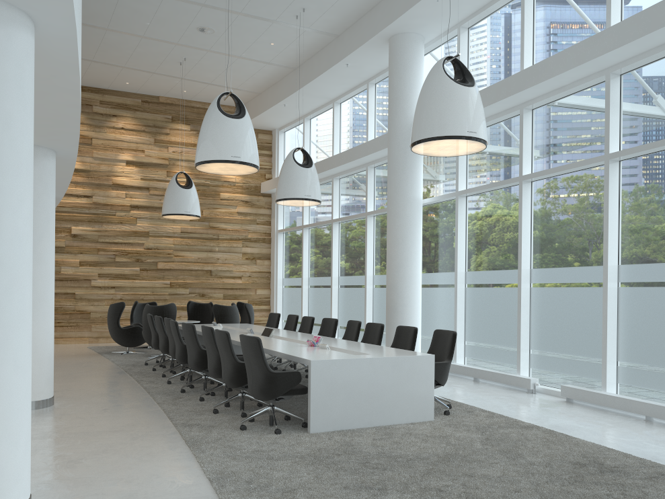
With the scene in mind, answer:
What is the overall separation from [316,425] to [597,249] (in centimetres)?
456

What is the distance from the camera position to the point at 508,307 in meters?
9.43

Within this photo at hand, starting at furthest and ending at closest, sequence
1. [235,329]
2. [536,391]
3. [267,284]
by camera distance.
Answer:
1. [267,284]
2. [235,329]
3. [536,391]

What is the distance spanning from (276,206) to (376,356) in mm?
11718

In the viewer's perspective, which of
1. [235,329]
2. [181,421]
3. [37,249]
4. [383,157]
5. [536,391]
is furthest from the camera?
[383,157]

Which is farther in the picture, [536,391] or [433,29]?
[433,29]

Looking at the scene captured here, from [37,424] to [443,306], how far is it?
7.14 m

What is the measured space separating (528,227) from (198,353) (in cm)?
520

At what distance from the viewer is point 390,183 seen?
11.2 meters

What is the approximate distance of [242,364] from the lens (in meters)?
6.57

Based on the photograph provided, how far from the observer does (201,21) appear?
39.5 ft

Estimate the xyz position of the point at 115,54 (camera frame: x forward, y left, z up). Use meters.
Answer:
(13.71, 4.88, 4.37)

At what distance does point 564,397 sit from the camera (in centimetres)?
805

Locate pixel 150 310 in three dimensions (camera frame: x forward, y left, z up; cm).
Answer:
(1211, 372, -124)

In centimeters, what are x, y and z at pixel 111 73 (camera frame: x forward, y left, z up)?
(1492, 541, 429)

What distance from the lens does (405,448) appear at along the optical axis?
208 inches

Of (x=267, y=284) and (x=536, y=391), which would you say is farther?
(x=267, y=284)

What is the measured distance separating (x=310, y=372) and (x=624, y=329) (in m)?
4.20

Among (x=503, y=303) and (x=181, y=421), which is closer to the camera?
(x=181, y=421)

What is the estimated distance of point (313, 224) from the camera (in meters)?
15.6

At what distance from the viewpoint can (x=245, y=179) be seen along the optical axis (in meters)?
17.4

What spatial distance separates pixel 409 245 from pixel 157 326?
15.5ft

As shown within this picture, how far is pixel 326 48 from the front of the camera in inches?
518
